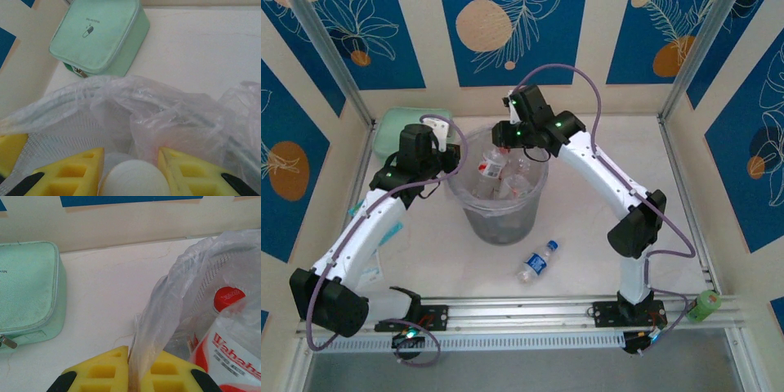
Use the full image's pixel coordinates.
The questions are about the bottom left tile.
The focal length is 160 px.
<question>fingertips—the mint-green zip pouch at <25, 290> distance (centimetres)? Roughly is fine. Answer in JSON.</question>
<answer>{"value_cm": 31}</answer>
<question>fingertips—the bag liner at <163, 318> distance (centimetres)? Roughly is fine. Answer in JSON.</question>
<answer>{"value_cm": 3}</answer>
<question>fingertips—the red-capped bottle at <227, 297> distance (centimetres)? Roughly is fine. Answer in JSON.</question>
<answer>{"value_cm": 13}</answer>
